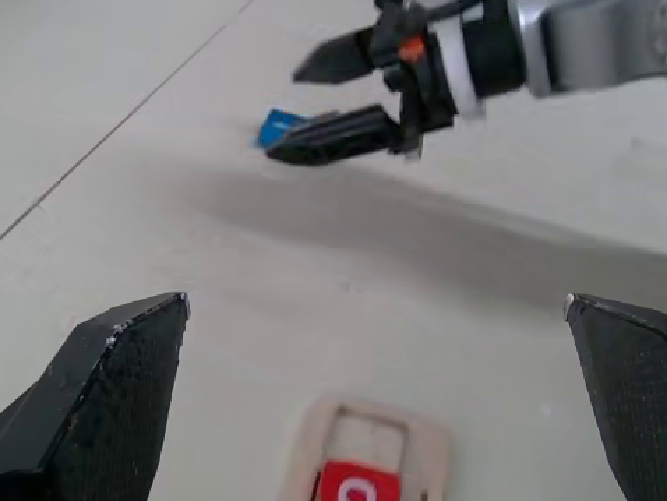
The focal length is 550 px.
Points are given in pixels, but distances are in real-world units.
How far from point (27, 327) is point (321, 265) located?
5.60 inches

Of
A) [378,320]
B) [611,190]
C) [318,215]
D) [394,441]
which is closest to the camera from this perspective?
[394,441]

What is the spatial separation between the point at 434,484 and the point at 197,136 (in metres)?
0.25

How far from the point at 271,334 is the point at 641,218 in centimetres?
25.9

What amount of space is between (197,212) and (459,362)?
0.527ft

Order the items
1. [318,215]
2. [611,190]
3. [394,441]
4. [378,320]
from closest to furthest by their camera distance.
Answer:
[394,441], [378,320], [318,215], [611,190]

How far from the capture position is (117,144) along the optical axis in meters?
0.34

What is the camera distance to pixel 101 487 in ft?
0.21

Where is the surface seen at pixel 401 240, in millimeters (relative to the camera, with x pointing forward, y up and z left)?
(312, 5, -38)

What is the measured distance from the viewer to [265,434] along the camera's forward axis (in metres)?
0.22

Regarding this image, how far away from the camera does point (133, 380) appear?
0.07 m

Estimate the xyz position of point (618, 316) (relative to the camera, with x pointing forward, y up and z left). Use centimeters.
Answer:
(8.6, -1.0, -4.5)

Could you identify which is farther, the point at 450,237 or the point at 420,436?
the point at 450,237

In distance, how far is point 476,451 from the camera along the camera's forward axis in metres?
0.23

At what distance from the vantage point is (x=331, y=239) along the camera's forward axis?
0.30m

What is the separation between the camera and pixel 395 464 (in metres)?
0.22

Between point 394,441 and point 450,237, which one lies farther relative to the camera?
point 450,237

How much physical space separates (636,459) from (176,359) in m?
0.07

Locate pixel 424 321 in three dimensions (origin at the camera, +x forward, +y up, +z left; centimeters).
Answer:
(27.6, -3.6, -4.6)

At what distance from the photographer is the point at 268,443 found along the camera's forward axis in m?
0.22

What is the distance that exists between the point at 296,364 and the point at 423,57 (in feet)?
0.52

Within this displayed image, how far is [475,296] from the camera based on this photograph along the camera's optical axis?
0.956 ft

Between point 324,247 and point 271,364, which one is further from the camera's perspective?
point 324,247
